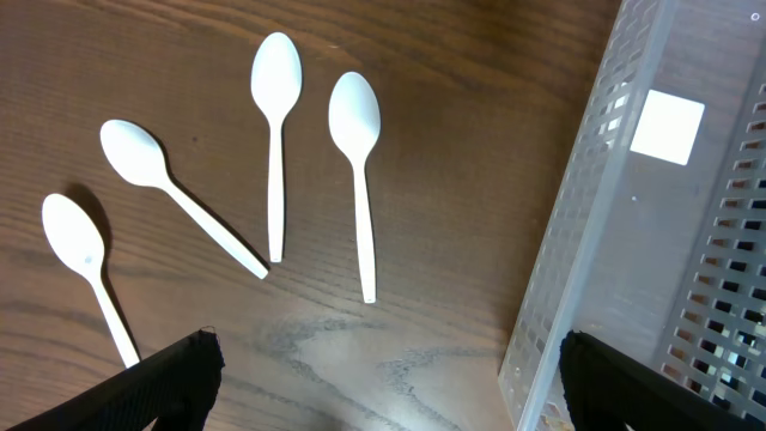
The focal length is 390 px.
Which way should the camera pan to push the white container located at (648, 280) out of the frame as quickly as possible: left or right?
left
For the quickest grab of the white container located at (648, 280), should the gripper parked at the right or left edge of the picture be used?
right
